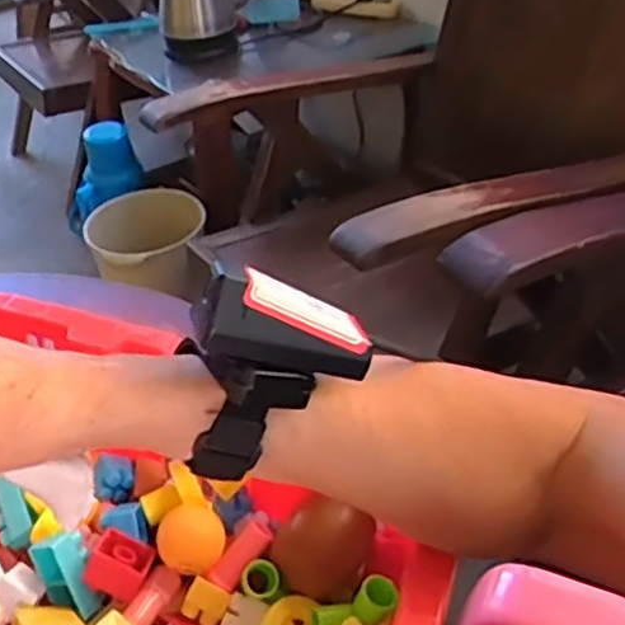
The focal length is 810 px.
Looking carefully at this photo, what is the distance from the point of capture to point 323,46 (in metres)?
1.534

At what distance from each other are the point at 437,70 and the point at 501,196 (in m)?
0.378

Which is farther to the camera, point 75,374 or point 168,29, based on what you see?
point 168,29

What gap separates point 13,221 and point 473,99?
103.0 cm

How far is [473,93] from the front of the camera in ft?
4.046

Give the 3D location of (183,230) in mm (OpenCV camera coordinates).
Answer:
(-241, -153, 1482)

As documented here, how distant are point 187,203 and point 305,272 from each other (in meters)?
0.388

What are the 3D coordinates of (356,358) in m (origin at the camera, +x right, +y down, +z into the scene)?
(0.017, 0.018, 0.325)

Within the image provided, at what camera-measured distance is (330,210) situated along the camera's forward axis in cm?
132.0

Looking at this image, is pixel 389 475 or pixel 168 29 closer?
pixel 389 475

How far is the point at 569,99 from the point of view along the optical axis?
120.3cm

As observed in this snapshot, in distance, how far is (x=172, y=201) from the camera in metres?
1.449

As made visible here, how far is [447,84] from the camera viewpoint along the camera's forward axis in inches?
48.36

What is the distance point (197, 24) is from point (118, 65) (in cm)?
21.3

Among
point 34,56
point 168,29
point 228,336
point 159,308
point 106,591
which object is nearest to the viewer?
point 228,336

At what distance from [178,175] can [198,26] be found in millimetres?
476

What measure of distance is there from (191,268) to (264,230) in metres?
0.131

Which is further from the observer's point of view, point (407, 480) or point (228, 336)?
point (407, 480)

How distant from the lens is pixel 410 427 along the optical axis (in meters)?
0.347

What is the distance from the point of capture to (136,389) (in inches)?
12.68

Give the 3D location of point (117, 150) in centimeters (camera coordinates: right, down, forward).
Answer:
(-36.0, -30.0, 145.1)

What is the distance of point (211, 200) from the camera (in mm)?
1627

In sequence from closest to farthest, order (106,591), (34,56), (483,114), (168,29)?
(106,591)
(483,114)
(168,29)
(34,56)
